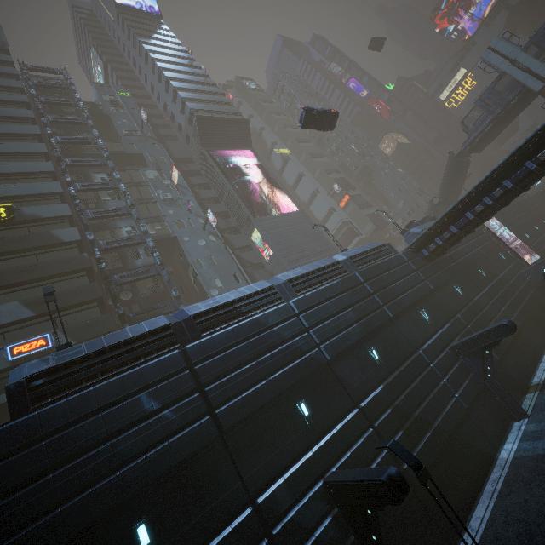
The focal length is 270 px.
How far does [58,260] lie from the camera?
69.8 feet

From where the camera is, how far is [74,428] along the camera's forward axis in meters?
8.61

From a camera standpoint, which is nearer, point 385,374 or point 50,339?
point 385,374

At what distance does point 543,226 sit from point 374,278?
41368mm

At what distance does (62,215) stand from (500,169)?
1305 inches

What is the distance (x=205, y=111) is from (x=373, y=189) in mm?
53038

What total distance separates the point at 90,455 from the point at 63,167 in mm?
29900

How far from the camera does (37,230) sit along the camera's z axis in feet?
73.7

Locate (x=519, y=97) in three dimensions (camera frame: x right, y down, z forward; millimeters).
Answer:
(29617, -20951, 32625)

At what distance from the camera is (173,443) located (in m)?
9.30

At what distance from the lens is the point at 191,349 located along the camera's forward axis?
11.4 metres

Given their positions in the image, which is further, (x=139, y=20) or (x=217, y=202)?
(x=139, y=20)

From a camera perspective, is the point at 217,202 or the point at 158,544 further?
the point at 217,202

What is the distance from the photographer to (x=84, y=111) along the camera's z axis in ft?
116

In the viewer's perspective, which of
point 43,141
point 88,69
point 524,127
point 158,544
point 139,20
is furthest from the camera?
point 524,127

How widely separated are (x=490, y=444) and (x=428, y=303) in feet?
28.0

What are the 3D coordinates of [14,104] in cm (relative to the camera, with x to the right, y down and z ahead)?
(-2832, -1843, 2986)

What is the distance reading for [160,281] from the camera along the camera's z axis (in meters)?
28.5

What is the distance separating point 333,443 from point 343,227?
52.3m

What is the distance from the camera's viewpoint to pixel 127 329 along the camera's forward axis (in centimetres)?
1187

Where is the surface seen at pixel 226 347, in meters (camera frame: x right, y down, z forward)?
(-2.01, 3.28, 12.01)

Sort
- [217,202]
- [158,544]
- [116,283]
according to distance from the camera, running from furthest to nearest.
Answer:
1. [217,202]
2. [116,283]
3. [158,544]

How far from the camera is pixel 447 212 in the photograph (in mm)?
20000
